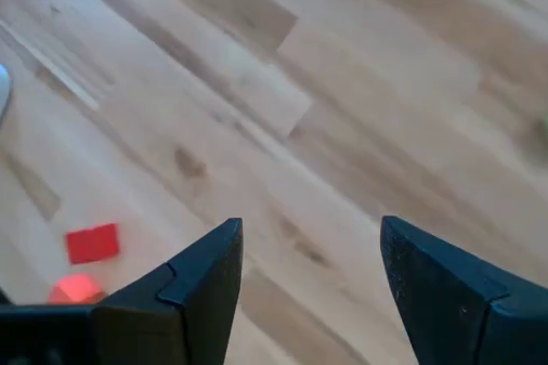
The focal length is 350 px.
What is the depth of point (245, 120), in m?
0.291
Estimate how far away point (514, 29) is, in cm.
23.6
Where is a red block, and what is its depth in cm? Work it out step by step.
Location: (92, 244)
Endpoints: (90, 230), (96, 260)
Apparent size = sqrt((96 - 90)^2 + (260 - 230)^2) = 31 px
Actual size ≈ 3.0 cm
Depth = focal length * actual size / apparent size = 350 * 3.0 / 31 = 33.9 cm
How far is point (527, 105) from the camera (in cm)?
23.5
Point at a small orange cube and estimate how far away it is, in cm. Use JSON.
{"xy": [77, 289], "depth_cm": 32.3}
